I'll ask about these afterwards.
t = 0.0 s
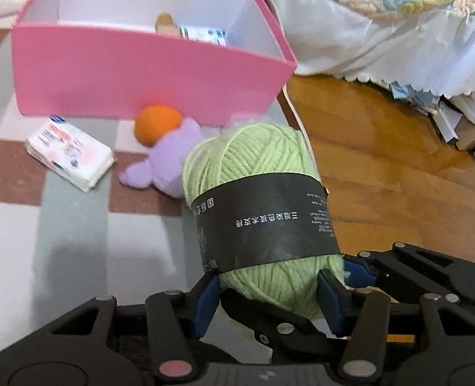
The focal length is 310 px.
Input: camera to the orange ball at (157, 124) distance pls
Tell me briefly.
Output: That's 29.2 centimetres.
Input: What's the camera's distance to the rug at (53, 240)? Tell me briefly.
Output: It's 22.2 centimetres away.
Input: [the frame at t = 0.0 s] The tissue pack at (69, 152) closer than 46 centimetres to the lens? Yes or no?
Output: yes
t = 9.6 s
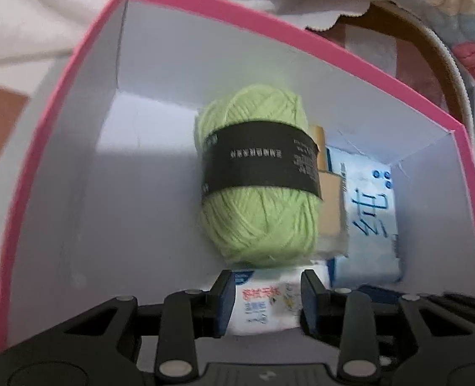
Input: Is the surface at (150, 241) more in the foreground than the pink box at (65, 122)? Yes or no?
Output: no
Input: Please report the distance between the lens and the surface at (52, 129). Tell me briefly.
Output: Roughly 10.3 centimetres from the viewpoint.
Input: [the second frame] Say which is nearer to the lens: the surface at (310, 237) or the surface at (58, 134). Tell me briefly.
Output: Going with the surface at (58, 134).
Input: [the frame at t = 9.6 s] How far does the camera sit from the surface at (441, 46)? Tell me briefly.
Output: That's 20.3 centimetres.
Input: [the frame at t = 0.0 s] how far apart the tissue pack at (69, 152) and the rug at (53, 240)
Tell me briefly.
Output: ~7.7 centimetres
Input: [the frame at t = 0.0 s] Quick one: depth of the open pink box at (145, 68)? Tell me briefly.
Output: Maybe 26.2 centimetres.
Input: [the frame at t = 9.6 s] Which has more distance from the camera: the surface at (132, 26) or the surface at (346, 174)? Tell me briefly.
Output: The surface at (346, 174), by depth.
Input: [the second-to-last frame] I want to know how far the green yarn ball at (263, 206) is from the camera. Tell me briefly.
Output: I'd say 14.4 centimetres.
